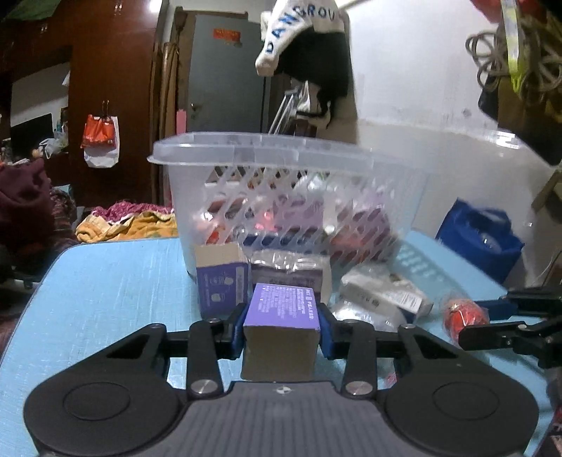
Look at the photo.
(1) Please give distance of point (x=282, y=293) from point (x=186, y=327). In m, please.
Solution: 0.096
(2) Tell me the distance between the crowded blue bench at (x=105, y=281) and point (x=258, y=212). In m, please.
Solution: 0.171
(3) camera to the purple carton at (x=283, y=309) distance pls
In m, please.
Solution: 0.125
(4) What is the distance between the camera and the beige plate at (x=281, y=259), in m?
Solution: can't see any beige plate
